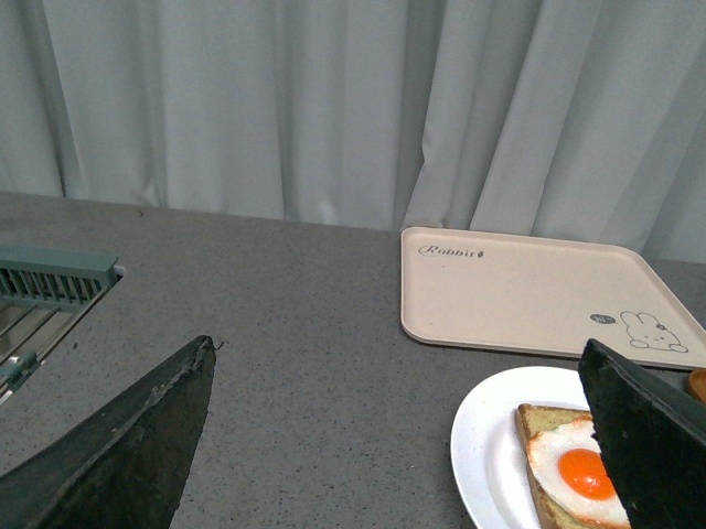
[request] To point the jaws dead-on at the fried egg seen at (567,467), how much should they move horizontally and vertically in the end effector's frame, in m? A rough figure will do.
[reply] The sideways and vertical offset from the gripper's axis to the fried egg seen at (567,467) is 0.16 metres to the right and 0.24 metres down.
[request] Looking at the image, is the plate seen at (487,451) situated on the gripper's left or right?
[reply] The side of the gripper that the plate seen at (487,451) is on is the right.
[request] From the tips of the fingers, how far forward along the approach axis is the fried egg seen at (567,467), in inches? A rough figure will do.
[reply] Projected onto the approach axis, the distance from the fingertips to the fried egg seen at (567,467) comes to 6 inches.
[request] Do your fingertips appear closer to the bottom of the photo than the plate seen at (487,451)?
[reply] No.
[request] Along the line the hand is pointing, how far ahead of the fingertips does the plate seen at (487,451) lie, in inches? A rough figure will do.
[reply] Projected onto the approach axis, the distance from the fingertips to the plate seen at (487,451) comes to 7 inches.
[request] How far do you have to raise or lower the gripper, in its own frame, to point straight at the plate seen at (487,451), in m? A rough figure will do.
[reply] The TCP, moving up or down in the gripper's own frame to center on the plate seen at (487,451), needs to go 0.26 metres down.
